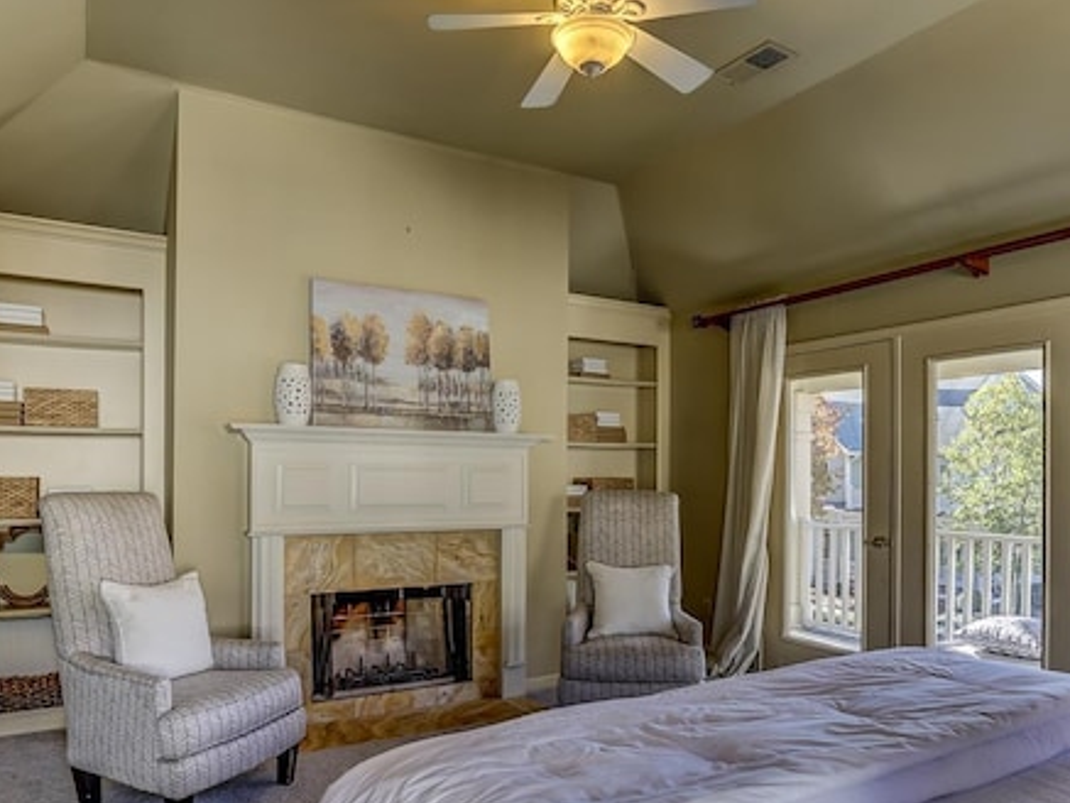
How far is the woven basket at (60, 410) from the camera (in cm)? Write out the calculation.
Edge pixels: (22, 405), (99, 407)
Physical size ≈ 37.2 cm
Size in pixels = √((99 - 22)² + (407 - 405)²) = 77 px
Focal length ≈ 820 px
Depth = focal length × physical size / size in pixels = 820 × 37.2 / 77 = 396.2 cm
